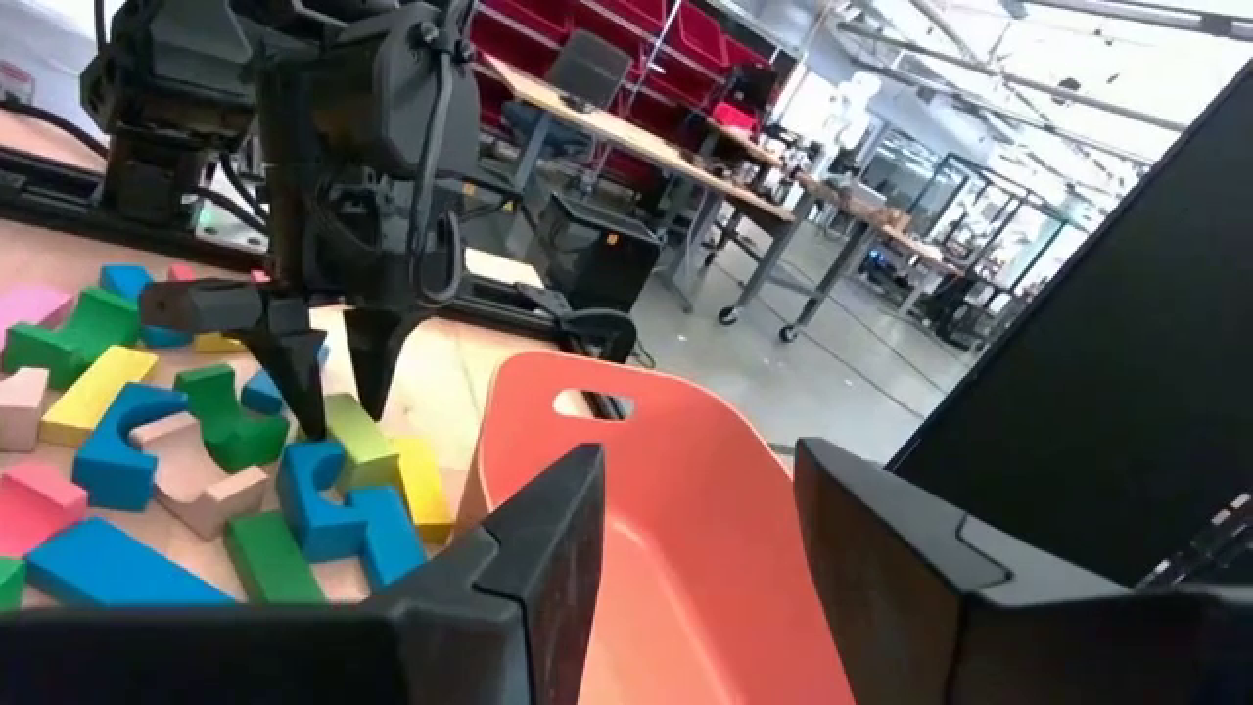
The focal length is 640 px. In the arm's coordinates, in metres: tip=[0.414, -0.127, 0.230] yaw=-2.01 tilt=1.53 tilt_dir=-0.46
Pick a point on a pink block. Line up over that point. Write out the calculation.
Pink block: pixel (42, 498)
Spot straight below the gripper: below the image
Error right in the image ≈ -0.187 m
Error up in the image ≈ 0.122 m
Image right, in the arm's axes = (cos(yaw), sin(yaw)) = (cos(-2.01), sin(-2.01)) = (-0.425, -0.905)
Image up, in the arm's axes = (-sin(yaw), cos(yaw)) = (0.905, -0.425)
Move = error right × image right + error up × image up = -0.187 × (-0.425, -0.905) + 0.122 × (0.905, -0.425) = (0.190, 0.117) m
New position = tip + move = (0.414, -0.127) + (0.190, 0.117) = (0.604, -0.010) m
Distance to move = √(0.190² + 0.117²) = 0.223 m
Lined up before the move (within 0.02 m)? 0.223 ≥ 0.02, so no
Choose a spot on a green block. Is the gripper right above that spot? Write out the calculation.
Green block: pixel (271, 566)
Spot straight below the gripper: below the image
Error right in the image ≈ -0.097 m
Error up in the image ≈ 0.139 m
Image right, in the arm's axes = (cos(yaw), sin(yaw)) = (cos(-2.01), sin(-2.01)) = (-0.425, -0.905)
Image up, in the arm's axes = (-sin(yaw), cos(yaw)) = (0.905, -0.425)
Move = error right × image right + error up × image up = -0.097 × (-0.425, -0.905) + 0.139 × (0.905, -0.425) = (0.167, 0.029) m
New position = tip + move = (0.414, -0.127) + (0.167, 0.029) = (0.581, -0.098) m
Distance to move = √(0.167² + 0.029²) = 0.169 m
Lined up (within 0.02 m)? 0.169 ≥ 0.02, so no
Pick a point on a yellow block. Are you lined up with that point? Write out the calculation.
Yellow block: pixel (124, 365)
Spot straight below the gripper: below the image
Error right in the image ≈ -0.227 m
Error up in the image ≈ 0.225 m
Image right, in the arm's axes = (cos(yaw), sin(yaw)) = (cos(-2.01), sin(-2.01)) = (-0.425, -0.905)
Image up, in the arm's axes = (-sin(yaw), cos(yaw)) = (0.905, -0.425)
Move = error right × image right + error up × image up = -0.227 × (-0.425, -0.905) + 0.225 × (0.905, -0.425) = (0.300, 0.110) m
New position = tip + move = (0.414, -0.127) + (0.300, 0.110) = (0.714, -0.017) m
Distance to move = √(0.300² + 0.110²) = 0.320 m
Lined up (within 0.02 m)? 0.320 ≥ 0.02, so no
